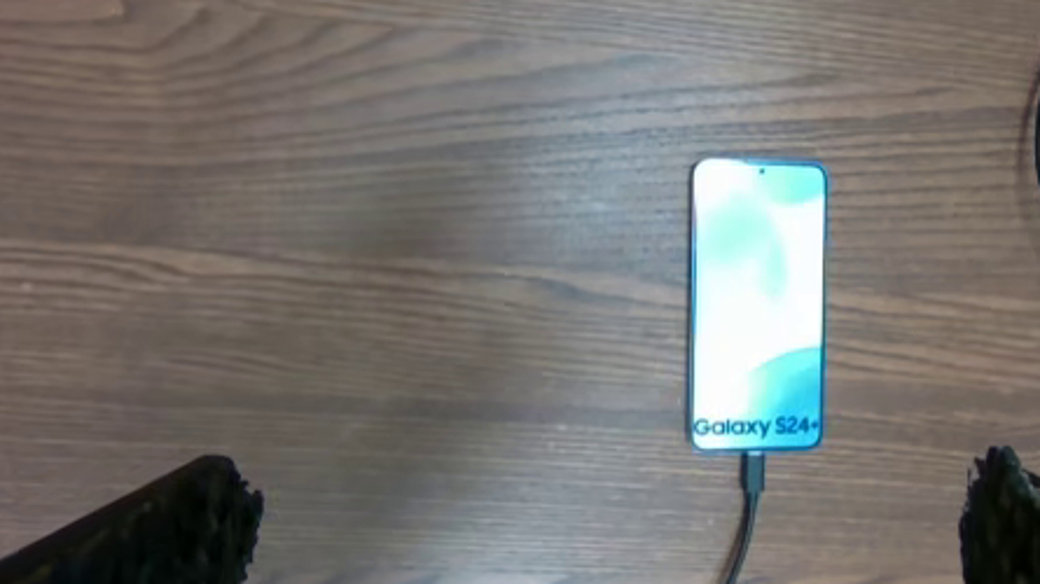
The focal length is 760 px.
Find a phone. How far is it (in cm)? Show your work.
Pixel: (753, 195)
Endpoints: (756, 450), (759, 160)
Apparent size = √((759 − 756)² + (450 − 160)²) = 290 px
True size ≈ 15.8 cm
Distance from the camera = focal length × true size / apparent size = 760 × 15.8 / 290 = 41.4 cm
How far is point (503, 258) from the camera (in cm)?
40.3
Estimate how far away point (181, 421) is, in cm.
38.1
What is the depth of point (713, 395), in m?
0.41
